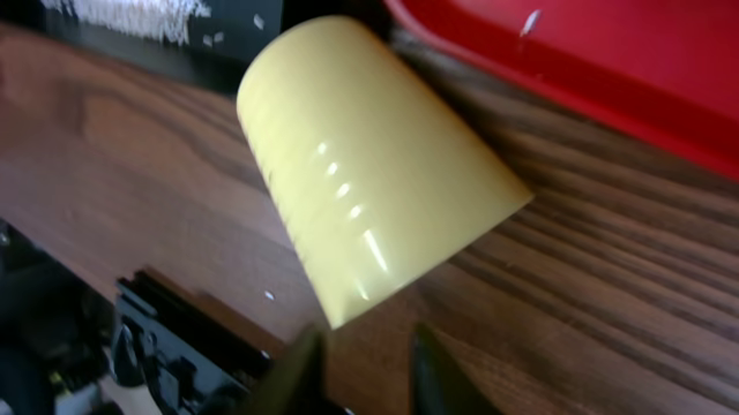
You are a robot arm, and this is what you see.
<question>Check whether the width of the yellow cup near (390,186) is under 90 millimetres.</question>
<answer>Yep</answer>
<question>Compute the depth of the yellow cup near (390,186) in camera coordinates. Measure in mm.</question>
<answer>97</answer>
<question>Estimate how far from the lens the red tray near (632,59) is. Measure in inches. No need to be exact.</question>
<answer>4</answer>
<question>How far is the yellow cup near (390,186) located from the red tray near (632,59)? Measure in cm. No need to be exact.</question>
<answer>8</answer>
